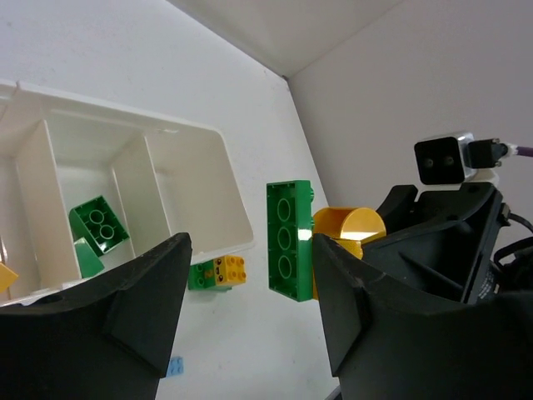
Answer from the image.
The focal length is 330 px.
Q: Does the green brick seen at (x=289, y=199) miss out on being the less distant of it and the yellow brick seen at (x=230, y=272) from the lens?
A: no
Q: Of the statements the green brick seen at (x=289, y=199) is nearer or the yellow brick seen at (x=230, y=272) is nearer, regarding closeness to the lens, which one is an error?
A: the yellow brick is nearer
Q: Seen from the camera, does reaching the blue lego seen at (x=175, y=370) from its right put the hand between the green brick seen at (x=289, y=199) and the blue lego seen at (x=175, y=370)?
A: yes
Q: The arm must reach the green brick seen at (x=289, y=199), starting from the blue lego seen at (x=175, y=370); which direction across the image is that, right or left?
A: right
